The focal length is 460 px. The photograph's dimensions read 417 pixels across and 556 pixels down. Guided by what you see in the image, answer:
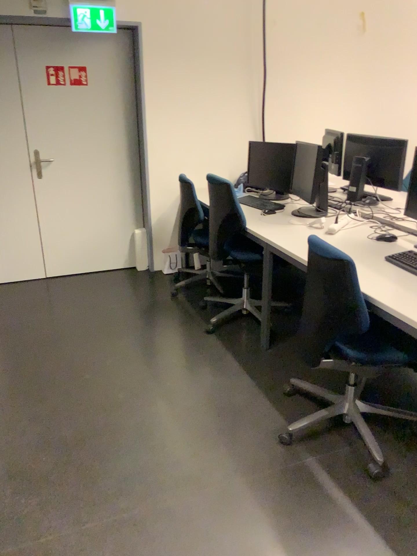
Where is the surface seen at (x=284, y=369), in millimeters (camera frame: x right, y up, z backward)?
(450, -569, -2693)

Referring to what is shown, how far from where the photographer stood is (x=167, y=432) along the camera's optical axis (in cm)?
219

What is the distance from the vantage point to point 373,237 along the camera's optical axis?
270 cm

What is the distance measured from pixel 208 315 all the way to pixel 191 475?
1.49m

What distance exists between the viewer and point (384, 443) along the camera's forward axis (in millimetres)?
2119

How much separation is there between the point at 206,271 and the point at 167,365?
0.72 meters

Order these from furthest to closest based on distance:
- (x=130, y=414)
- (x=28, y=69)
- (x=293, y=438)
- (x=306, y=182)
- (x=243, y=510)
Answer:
(x=28, y=69), (x=306, y=182), (x=130, y=414), (x=293, y=438), (x=243, y=510)

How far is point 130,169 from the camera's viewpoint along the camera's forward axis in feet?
13.3

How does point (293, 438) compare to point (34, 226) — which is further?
point (34, 226)

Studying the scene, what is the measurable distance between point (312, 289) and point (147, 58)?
257 cm

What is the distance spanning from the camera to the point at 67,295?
371 centimetres

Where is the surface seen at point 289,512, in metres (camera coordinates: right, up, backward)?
(0.31, -0.92, -1.76)

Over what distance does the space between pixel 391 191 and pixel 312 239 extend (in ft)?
5.42

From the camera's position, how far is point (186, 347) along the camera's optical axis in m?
2.95

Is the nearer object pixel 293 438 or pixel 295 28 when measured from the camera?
pixel 293 438

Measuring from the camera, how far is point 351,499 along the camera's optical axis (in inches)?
71.5

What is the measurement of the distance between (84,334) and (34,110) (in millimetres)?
1838

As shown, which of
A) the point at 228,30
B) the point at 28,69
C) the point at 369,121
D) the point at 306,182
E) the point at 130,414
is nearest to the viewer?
the point at 130,414

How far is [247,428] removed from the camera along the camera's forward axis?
87.2 inches

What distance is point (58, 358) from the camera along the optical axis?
281 cm

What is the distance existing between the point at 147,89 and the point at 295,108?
1381mm

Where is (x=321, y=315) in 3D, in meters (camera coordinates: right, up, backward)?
(0.47, -0.18, -1.89)
